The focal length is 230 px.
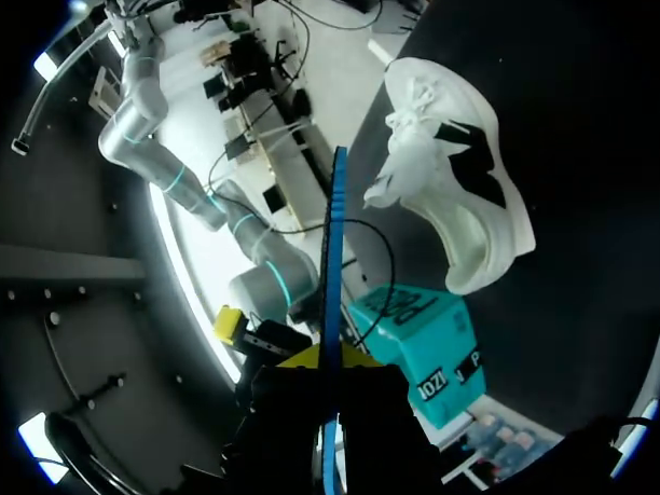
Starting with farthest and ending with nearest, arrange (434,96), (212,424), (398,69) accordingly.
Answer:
(212,424) > (398,69) > (434,96)

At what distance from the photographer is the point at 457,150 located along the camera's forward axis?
7.19 inches

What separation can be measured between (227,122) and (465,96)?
4098 mm

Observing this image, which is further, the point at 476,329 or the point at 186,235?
the point at 186,235

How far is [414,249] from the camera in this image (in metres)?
0.49

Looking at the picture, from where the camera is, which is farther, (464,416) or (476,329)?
(464,416)

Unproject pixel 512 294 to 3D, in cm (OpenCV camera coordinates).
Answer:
(26.9, 6.6, 25.0)

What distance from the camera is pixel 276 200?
2940 millimetres

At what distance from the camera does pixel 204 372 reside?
262.5 centimetres

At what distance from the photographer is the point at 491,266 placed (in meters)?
0.19

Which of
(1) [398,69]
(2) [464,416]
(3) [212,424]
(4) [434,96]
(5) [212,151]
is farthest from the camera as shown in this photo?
(5) [212,151]

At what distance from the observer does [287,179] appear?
3322 millimetres

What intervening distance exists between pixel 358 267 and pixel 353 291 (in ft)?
1.17

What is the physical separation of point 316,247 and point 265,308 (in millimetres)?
2855

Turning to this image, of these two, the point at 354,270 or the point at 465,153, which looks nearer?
the point at 465,153

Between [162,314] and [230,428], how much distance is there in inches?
79.91

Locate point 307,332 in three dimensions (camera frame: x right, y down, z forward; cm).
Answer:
(-29.9, 114.1, 290.1)

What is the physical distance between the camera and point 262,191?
318.5 cm

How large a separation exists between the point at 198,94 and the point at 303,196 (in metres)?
3.12

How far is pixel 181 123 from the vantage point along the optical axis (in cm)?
305.9

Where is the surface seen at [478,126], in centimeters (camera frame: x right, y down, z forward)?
(14.9, -12.5, 17.1)

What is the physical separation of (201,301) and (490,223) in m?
3.58

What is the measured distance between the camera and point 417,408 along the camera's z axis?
45.2cm
